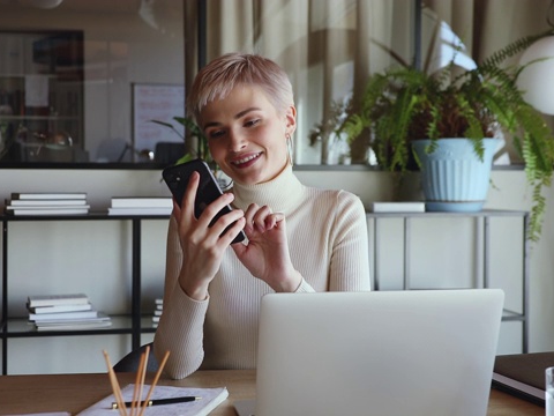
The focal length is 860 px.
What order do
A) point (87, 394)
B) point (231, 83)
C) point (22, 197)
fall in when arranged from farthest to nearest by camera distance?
point (22, 197) → point (231, 83) → point (87, 394)

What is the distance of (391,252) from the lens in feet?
12.9

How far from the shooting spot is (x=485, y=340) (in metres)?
1.25

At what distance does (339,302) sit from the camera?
1198 millimetres

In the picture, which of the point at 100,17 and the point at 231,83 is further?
the point at 100,17

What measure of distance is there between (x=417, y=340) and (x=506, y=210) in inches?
107

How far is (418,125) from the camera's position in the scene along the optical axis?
368 centimetres

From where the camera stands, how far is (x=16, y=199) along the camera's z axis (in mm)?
3335

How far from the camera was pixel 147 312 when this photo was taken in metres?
3.68

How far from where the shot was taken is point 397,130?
3.60 m

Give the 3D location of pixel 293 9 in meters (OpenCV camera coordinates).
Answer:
(0.08, -0.90, 3.89)

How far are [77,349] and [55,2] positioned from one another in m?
1.50

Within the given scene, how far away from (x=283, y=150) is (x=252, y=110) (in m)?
0.15

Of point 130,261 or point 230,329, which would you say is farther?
point 130,261

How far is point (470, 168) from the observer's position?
3563 mm

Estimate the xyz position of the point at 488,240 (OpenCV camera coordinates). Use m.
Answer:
(0.97, 0.15, 3.92)

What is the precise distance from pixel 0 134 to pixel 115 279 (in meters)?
0.79

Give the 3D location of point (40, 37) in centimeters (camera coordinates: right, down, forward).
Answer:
(-102, -73, 367)

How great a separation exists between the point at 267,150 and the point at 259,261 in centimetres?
31

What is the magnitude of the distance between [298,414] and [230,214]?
52cm

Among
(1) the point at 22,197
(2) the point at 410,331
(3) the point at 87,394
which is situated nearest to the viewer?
(2) the point at 410,331

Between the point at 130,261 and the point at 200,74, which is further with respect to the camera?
the point at 130,261

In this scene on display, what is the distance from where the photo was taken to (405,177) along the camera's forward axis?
3918 millimetres
